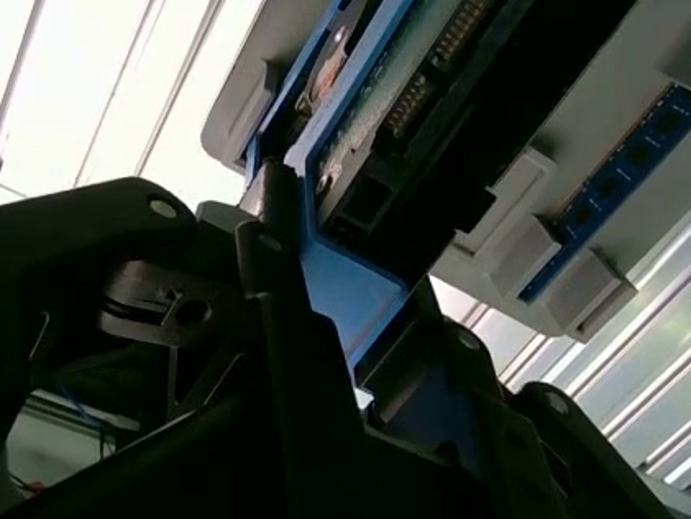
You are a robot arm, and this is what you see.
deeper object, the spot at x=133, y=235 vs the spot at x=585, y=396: the spot at x=585, y=396
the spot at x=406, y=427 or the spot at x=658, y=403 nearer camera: the spot at x=406, y=427
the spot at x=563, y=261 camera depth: 28.4 cm
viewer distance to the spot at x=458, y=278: 31.5 cm
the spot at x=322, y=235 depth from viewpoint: 12.7 cm
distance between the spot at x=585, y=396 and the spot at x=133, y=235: 32.8 cm
